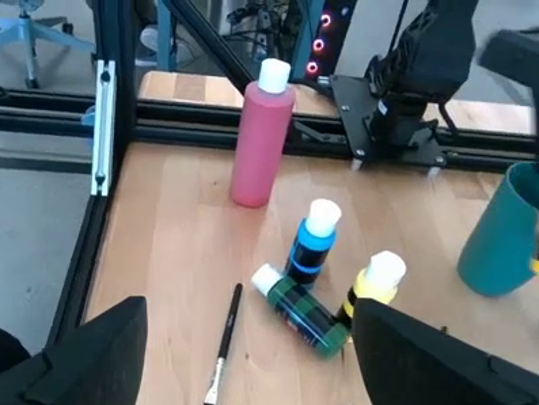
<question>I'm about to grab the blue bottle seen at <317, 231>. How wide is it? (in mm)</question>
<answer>30 millimeters</answer>
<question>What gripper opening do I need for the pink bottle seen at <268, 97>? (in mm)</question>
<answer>47 millimeters</answer>
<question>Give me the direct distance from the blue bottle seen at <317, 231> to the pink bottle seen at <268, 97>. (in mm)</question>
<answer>138 millimeters</answer>
